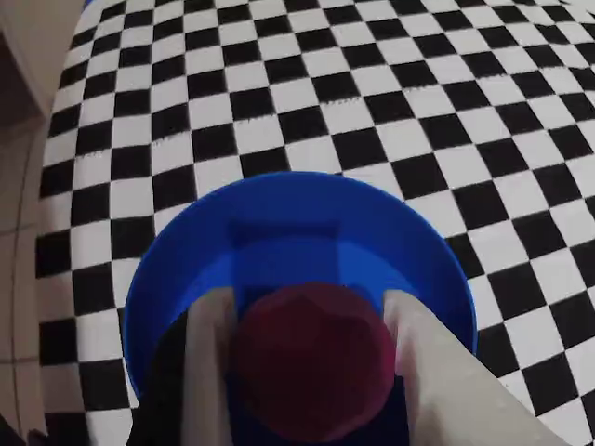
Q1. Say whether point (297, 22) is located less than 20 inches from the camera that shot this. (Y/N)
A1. Y

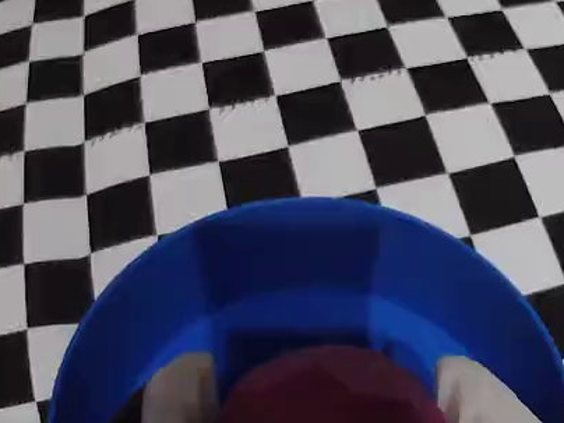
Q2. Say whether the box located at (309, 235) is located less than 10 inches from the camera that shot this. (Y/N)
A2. Y

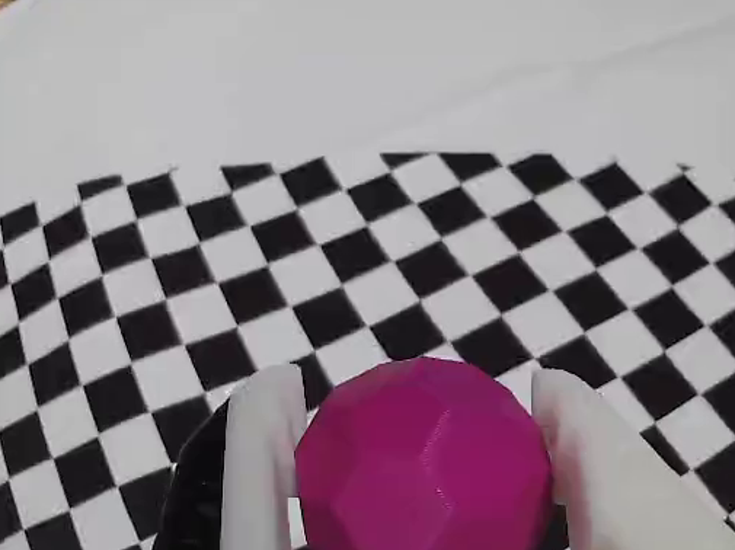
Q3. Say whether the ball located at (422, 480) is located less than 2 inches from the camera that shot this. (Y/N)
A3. N

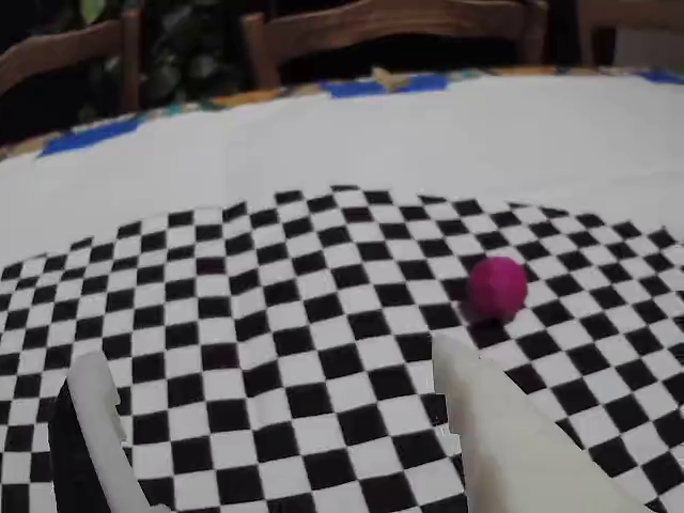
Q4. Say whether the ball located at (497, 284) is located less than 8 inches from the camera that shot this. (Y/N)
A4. N

